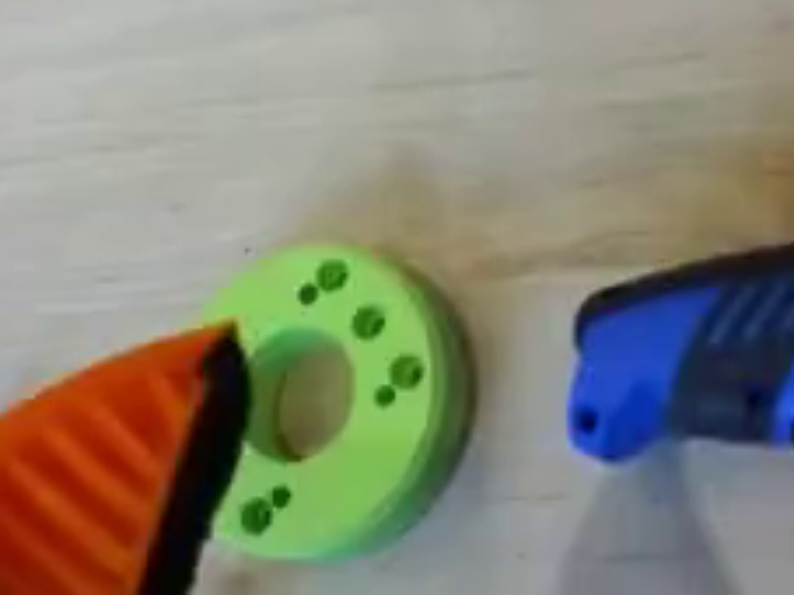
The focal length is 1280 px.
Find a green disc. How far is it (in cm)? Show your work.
Location: (323, 505)
Edges: (336, 249), (345, 553)
Size in pixels = √((345 - 336)² + (553 - 249)²) = 304 px
Real size ≈ 8.5 cm
Distance from the camera = focal length · real size / size in pixels = 1280 · 8.5 / 304 = 35.8 cm
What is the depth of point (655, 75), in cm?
35.5
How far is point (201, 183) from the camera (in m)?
0.408
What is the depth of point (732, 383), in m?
0.288
